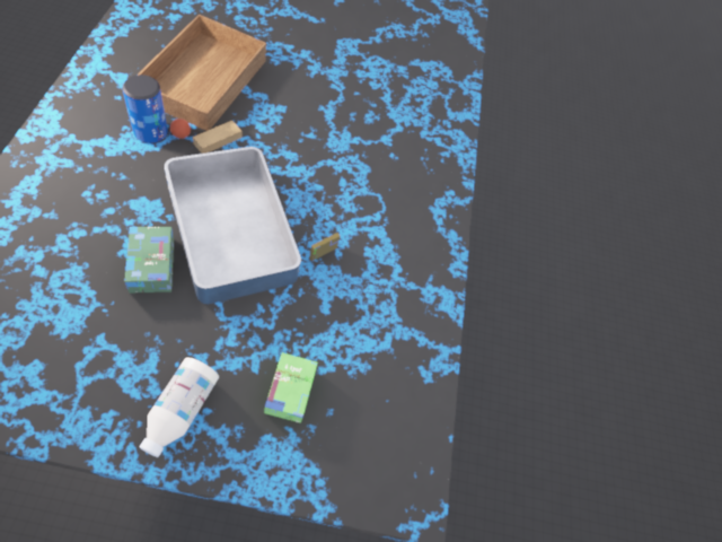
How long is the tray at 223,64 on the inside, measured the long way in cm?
26.0

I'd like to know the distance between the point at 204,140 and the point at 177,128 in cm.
5.7

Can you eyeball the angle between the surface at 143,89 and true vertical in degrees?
89

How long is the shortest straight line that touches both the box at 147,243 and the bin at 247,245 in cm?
1.4

